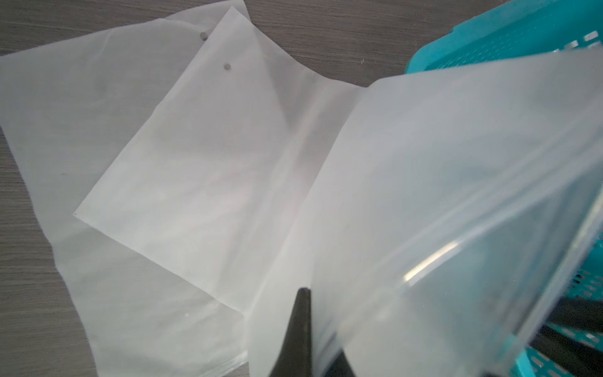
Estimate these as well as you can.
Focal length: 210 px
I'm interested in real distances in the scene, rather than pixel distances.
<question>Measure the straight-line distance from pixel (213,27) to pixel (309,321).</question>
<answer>27.0 cm</answer>
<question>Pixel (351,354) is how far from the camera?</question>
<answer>8.0 cm</answer>
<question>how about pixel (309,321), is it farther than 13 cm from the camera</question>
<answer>no</answer>
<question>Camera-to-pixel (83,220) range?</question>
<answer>19.6 cm</answer>
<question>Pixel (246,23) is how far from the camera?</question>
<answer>23.3 cm</answer>
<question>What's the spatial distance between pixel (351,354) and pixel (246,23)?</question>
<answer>28.6 cm</answer>
